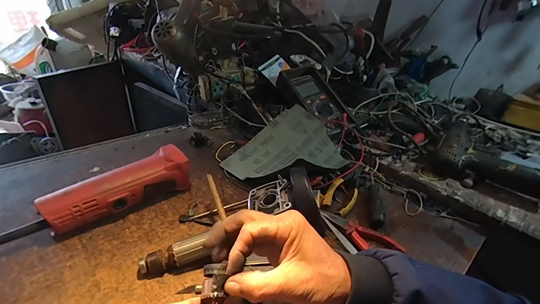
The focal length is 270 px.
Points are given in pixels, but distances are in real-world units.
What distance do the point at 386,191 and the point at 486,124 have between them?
48.2cm

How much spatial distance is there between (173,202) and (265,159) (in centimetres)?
19.0

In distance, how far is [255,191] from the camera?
16.93 inches

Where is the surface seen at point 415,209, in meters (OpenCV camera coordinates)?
(0.266, 0.105, 0.496)

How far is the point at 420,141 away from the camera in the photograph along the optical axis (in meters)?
0.669

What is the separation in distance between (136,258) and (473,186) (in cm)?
59.6

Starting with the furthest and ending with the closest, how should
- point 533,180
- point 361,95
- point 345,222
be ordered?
point 361,95 > point 533,180 > point 345,222

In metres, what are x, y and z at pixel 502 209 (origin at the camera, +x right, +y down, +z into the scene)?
(0.406, 0.101, 0.474)

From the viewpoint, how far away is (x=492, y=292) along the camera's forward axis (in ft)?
0.954

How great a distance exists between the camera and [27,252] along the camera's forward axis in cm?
33.8

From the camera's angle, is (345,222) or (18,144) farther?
(18,144)

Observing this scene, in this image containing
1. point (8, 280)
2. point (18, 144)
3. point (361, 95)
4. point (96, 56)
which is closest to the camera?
point (8, 280)

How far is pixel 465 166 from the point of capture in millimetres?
532

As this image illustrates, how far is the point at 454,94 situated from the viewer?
92.8 centimetres

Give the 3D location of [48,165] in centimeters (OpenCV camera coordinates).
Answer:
(-39.7, 2.4, 48.5)

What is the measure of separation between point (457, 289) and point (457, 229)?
9.00 inches

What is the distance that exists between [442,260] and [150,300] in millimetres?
404

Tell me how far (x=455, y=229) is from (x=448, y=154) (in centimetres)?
14.7

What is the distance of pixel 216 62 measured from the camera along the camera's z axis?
65.1 cm

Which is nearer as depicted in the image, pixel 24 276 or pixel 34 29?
pixel 24 276

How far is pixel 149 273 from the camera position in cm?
32.6

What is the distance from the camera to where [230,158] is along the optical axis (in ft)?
1.788
